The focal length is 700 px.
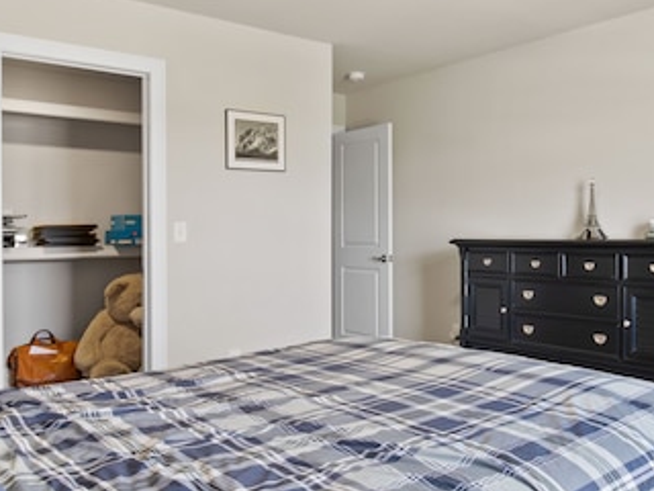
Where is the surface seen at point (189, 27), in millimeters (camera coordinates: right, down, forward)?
(-763, -1218, 4210)

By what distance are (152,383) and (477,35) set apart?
334 centimetres

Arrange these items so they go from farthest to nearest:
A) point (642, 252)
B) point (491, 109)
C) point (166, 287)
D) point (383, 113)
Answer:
point (383, 113) → point (491, 109) → point (166, 287) → point (642, 252)

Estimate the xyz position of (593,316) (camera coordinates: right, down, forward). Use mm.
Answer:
(1416, 373, 3587)

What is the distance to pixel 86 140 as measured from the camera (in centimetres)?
518

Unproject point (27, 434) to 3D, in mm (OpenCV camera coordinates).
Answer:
(-616, 396, 1499)

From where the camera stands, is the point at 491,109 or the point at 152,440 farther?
the point at 491,109

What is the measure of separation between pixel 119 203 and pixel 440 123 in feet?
7.90

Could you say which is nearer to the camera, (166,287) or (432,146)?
(166,287)

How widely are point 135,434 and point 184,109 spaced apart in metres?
2.94

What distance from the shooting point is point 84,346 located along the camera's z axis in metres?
4.58

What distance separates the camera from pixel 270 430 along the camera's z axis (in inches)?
57.9

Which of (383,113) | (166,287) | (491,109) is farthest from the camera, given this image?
(383,113)

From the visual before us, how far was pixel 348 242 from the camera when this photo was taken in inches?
224

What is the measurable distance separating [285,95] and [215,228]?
972mm

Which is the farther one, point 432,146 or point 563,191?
point 432,146

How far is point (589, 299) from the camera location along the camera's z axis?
11.8 feet

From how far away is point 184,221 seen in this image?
4136mm

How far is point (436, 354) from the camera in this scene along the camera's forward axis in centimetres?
216

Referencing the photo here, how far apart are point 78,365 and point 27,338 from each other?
1.97ft

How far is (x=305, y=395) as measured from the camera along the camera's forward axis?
69.4 inches

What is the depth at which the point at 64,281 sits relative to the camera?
5.14 meters

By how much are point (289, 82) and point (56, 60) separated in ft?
4.47
